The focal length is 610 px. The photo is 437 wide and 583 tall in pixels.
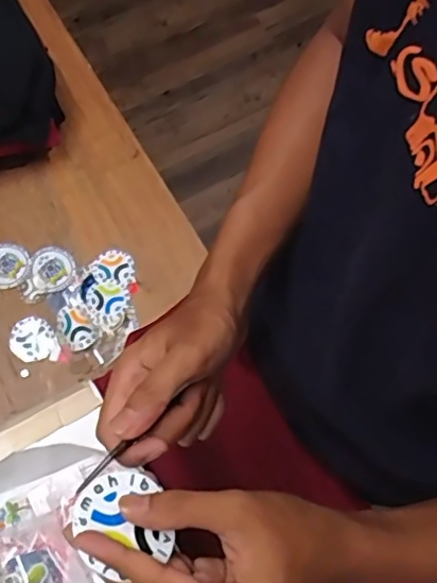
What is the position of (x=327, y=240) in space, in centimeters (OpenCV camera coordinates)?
(7.7, -3.6, 43.7)

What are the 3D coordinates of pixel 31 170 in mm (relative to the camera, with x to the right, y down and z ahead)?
(-255, -165, 812)

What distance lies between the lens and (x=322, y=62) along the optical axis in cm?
46.4

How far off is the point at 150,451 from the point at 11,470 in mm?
210

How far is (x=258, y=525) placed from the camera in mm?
330

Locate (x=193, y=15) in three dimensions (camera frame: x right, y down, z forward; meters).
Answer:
(-0.080, -0.870, 1.914)

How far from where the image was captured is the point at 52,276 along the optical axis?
2.525 feet

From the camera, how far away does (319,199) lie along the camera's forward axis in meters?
0.443

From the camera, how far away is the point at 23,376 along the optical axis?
73.2cm

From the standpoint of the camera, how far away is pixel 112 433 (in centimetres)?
35.6

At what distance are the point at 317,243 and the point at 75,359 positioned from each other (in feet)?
1.303

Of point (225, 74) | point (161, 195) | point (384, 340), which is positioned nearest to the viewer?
point (384, 340)

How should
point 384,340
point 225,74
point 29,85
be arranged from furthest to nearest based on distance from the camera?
point 225,74, point 29,85, point 384,340

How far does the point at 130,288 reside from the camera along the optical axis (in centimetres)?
77.7

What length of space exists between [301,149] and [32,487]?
36.8 cm

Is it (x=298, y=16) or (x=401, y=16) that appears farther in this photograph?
(x=298, y=16)

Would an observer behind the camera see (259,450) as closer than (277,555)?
No

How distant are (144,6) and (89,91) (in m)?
1.207

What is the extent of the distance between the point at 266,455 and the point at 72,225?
1.264 feet

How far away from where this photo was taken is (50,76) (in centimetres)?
75.6

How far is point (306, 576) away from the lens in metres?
0.329

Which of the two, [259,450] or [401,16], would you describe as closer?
[401,16]

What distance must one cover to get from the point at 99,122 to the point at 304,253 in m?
0.497
